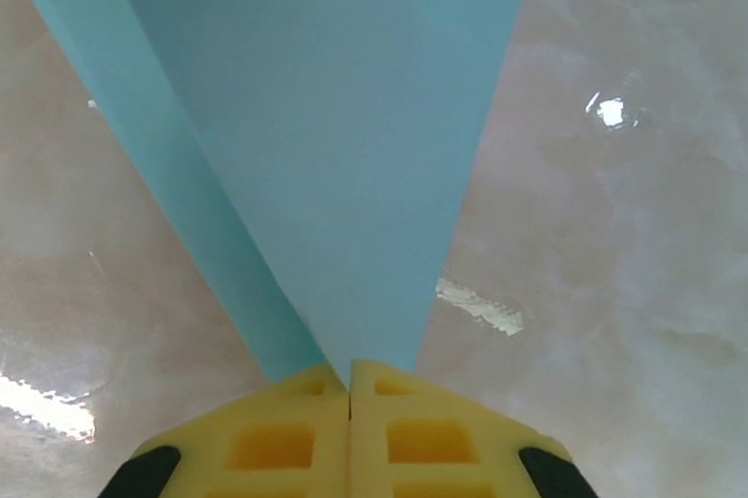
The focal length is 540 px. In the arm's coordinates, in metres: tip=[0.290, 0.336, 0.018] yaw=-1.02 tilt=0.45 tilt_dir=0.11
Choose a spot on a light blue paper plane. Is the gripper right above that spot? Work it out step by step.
Light blue paper plane: at (286, 50)
Spot straight below the gripper: (345, 372)
Offset right in the image: about -0.010 m
Offset up in the image: about 0.059 m
Image right, in the arm's axes = (cos(yaw), sin(yaw)) = (cos(-1.02), sin(-1.02)) = (0.523, -0.852)
Image up, in the arm's axes = (-sin(yaw), cos(yaw)) = (0.852, 0.523)
Move = offset right * image right + offset up * image up = -0.010 * (0.523, -0.852) + 0.059 * (0.852, 0.523) = (0.045, 0.039) m
New position = tip + move = (0.290, 0.336) + (0.045, 0.039) = (0.335, 0.375) m
Distance to move = sqrt(0.045^2 + 0.039^2) = 0.060 m
Lined up (within 0.02 m)? 0.060 >= 0.02, so no
